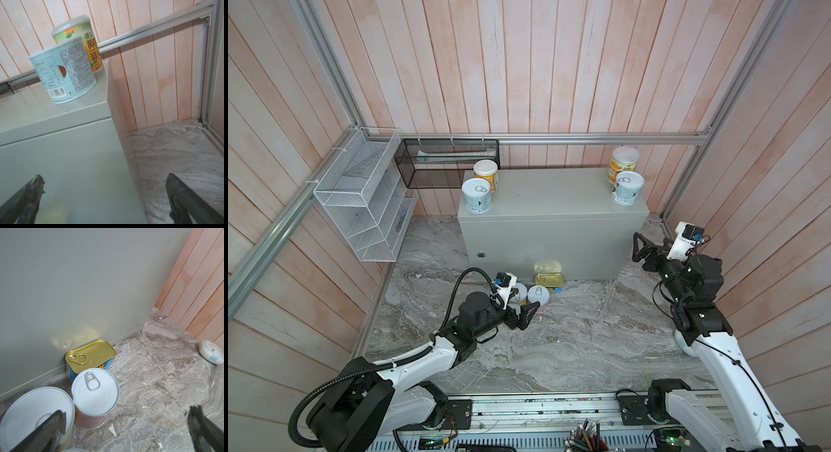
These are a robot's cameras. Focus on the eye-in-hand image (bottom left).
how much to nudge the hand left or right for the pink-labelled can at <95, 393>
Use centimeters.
4.5 cm left.
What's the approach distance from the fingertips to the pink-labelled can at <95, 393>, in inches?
~3.2 in.
